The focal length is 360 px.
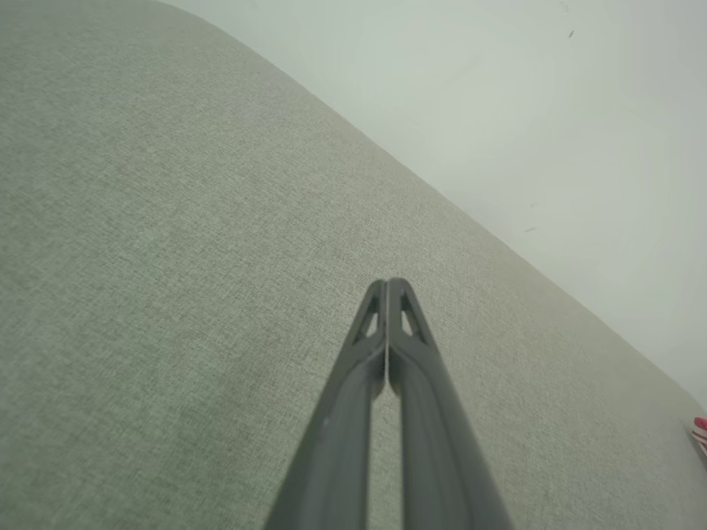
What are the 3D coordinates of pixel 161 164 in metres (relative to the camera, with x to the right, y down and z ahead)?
(-0.112, -0.059, 0.221)

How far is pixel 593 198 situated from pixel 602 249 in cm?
10.6

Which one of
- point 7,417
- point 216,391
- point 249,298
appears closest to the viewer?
point 7,417

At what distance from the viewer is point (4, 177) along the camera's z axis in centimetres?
17.1

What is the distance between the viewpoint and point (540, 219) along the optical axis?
62.0 centimetres

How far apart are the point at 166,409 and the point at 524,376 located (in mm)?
245

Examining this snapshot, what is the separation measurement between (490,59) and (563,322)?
390mm

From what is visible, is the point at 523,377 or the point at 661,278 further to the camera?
the point at 661,278

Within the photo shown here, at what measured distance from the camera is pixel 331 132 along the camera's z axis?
0.378 metres

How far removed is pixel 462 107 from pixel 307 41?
258mm

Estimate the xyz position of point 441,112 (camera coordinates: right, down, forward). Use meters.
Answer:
(0.142, -0.244, 0.569)

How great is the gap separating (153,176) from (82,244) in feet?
0.197

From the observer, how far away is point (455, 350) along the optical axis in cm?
24.4

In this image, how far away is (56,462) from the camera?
122 millimetres

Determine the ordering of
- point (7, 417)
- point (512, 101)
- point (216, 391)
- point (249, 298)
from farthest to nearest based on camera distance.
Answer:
1. point (512, 101)
2. point (249, 298)
3. point (216, 391)
4. point (7, 417)

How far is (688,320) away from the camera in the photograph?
652 mm

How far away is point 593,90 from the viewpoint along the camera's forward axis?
0.500 meters

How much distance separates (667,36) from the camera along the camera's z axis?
444 mm

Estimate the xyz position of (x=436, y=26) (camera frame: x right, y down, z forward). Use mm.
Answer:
(120, -342, 511)

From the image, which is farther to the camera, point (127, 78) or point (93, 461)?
point (127, 78)

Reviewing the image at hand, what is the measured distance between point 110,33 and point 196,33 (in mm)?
117

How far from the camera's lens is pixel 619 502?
0.777 feet

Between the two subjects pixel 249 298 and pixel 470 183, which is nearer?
pixel 249 298
